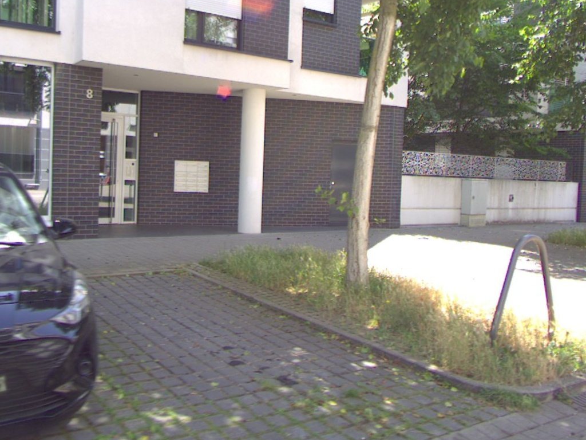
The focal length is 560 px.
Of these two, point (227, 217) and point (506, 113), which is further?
point (506, 113)

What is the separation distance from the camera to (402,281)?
22.7 feet

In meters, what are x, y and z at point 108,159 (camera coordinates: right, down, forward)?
(-4.85, -1.51, 14.25)

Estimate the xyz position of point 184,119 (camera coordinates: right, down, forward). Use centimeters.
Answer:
(-254, -225, 1290)

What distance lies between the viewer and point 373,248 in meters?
10.5

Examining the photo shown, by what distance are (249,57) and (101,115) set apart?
360 cm

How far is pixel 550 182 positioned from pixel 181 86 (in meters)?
13.6

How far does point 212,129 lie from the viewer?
13.2m

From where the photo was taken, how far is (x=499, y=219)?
60.7ft

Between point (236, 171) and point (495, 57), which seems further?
point (495, 57)

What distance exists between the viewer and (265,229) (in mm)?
12445

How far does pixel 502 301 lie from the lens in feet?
20.6

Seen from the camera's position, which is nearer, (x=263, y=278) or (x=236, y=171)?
(x=263, y=278)

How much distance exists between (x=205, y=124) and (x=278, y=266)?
650 cm

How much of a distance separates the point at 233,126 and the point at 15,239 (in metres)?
10.3

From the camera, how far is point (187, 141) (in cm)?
1297

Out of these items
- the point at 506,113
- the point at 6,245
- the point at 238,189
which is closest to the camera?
the point at 6,245

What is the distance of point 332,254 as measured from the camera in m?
8.58

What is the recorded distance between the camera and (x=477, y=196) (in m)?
17.2

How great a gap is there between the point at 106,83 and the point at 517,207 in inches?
527

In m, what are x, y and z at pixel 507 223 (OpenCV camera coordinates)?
(5.96, 0.05, 17.27)

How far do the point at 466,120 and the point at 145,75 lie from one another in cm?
1272

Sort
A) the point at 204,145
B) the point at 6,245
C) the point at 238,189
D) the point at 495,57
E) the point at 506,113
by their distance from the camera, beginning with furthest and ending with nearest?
the point at 506,113, the point at 495,57, the point at 204,145, the point at 238,189, the point at 6,245
